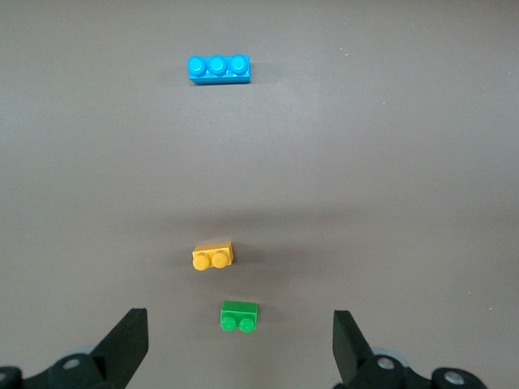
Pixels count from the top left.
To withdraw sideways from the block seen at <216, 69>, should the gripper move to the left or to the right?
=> right
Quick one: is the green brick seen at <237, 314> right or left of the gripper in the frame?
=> left
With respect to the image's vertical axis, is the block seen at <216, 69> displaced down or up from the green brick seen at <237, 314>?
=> up
